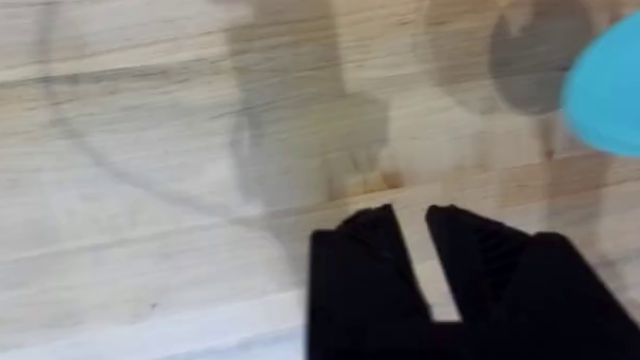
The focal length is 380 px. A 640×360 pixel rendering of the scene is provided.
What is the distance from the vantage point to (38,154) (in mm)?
293

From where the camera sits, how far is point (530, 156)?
0.39 metres

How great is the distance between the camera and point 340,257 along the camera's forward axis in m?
0.15

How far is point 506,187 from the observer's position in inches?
15.45

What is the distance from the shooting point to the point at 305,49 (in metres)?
0.31

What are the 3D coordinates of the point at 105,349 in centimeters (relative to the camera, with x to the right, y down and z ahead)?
(-20.4, 16.2, 36.4)

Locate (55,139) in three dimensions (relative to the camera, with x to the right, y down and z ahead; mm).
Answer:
(-200, -30, 291)

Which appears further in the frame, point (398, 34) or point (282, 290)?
point (282, 290)

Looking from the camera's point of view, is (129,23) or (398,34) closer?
(129,23)

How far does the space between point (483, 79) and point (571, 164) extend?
0.483 feet

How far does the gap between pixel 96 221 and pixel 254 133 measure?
15.0 centimetres

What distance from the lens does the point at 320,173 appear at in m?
0.34

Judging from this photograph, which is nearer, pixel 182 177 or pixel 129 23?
pixel 129 23

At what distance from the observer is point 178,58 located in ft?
0.95

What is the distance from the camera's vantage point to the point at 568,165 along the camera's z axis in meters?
0.40

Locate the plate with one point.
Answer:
[621,93]

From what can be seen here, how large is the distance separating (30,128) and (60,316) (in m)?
0.17

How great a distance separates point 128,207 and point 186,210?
4.6 centimetres
